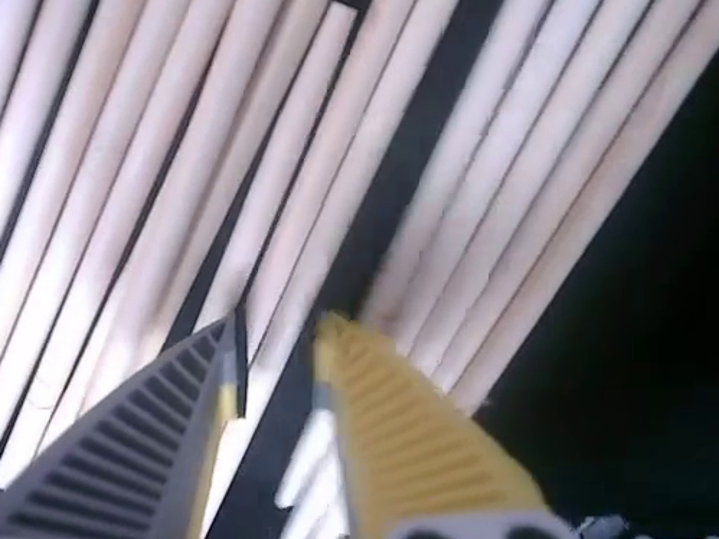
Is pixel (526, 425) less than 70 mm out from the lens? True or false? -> False
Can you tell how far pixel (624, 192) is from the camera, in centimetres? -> 12.0
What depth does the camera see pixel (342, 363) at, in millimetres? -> 114
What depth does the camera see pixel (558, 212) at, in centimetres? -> 12.1
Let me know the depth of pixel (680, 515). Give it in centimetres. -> 15.0
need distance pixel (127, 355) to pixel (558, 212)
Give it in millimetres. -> 89
